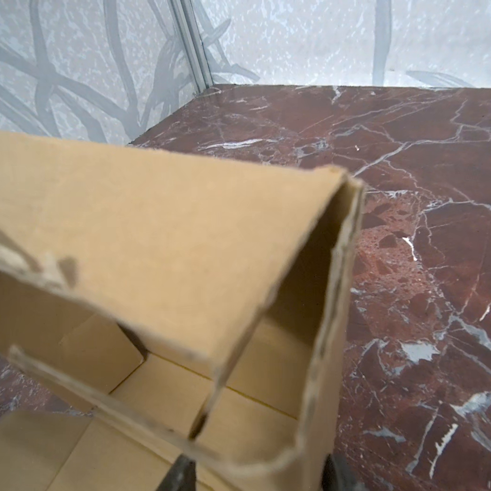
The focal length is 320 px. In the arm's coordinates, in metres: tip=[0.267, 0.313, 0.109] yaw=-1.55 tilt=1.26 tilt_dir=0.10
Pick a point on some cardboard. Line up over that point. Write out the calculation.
Cardboard: at (196, 251)
Going straight down, the gripper lands at: (251, 468)
Offset right in the picture ≈ 0.004 m
Offset up in the picture ≈ 0.019 m
Picture right, in the arm's axes = (cos(yaw), sin(yaw)) = (cos(-1.55), sin(-1.55)) = (0.021, -1.000)
Picture up, in the arm's axes = (-sin(yaw), cos(yaw)) = (1.000, 0.021)
Move = offset right × picture right + offset up × picture up = 0.004 × (0.021, -1.000) + 0.019 × (1.000, 0.021) = (0.019, -0.004) m
Goal = tip + move = (0.267, 0.313) + (0.019, -0.004) = (0.286, 0.309) m
Length of the move = √(0.019² + (-0.004)²) = 0.019 m
Lined up to begin with (within 0.02 m)? 0.019 < 0.02, so yes
